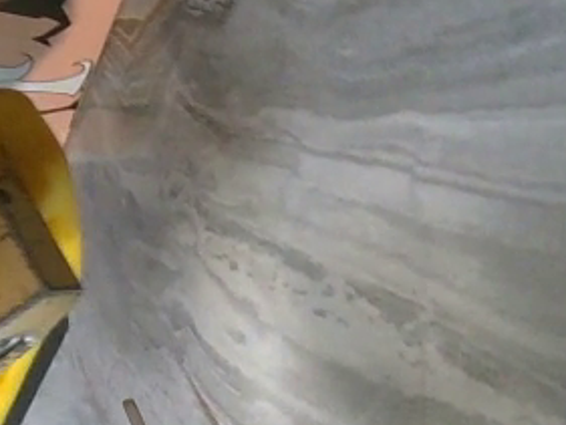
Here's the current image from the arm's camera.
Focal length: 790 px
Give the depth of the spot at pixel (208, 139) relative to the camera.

13.6 cm

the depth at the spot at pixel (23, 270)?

8.3 cm

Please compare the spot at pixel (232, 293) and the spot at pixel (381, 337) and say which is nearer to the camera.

The spot at pixel (381, 337)

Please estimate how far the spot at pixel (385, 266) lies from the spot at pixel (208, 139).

5.3 cm

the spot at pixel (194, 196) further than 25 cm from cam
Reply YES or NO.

NO

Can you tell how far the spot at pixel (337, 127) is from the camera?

10.0 cm

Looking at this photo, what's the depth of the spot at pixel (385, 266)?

9.3 cm

